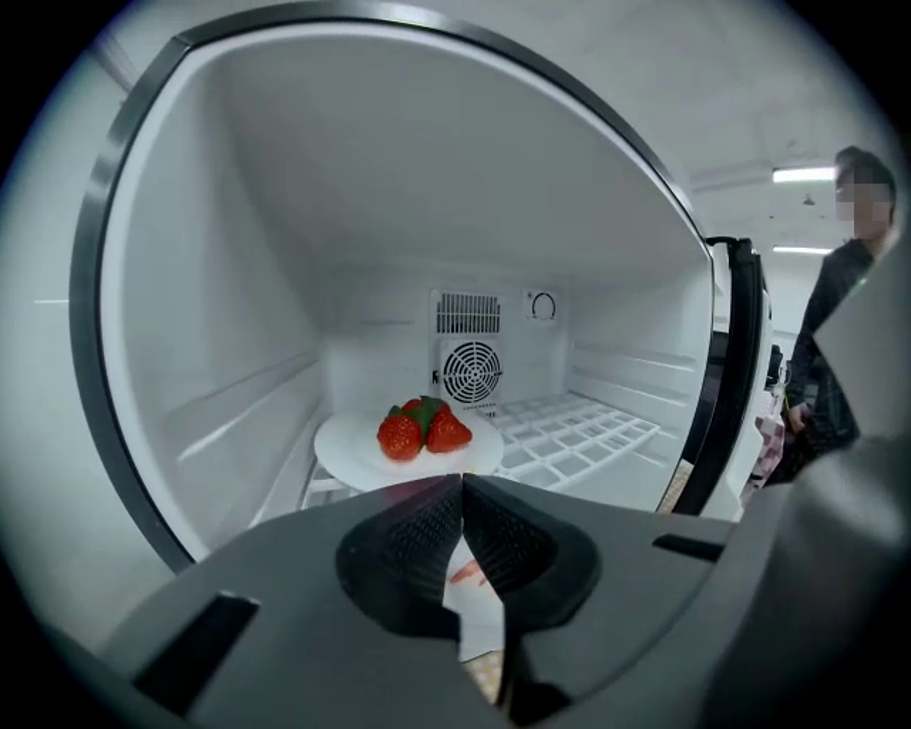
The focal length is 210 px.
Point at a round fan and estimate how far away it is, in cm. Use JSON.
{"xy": [473, 370], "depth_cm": 27.0}
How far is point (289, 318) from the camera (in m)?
0.117
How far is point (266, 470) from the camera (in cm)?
7.4
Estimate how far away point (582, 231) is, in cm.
13.6
